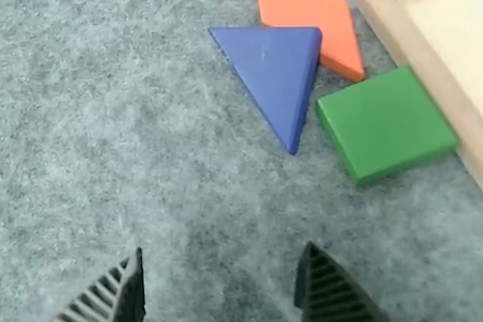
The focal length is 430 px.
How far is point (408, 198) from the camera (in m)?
0.155
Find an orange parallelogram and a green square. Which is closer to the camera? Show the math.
Orange parallelogram: at (306, 12), depth ≈ 17.8 cm
Green square: at (385, 126), depth ≈ 15.5 cm
Depths: 15.5 < 17.8
Closer: green square
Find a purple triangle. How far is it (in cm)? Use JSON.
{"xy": [272, 69], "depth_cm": 17.0}
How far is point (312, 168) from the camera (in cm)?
16.6
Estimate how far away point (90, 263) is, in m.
0.170
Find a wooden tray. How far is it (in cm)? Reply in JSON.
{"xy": [393, 16], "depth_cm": 17.1}
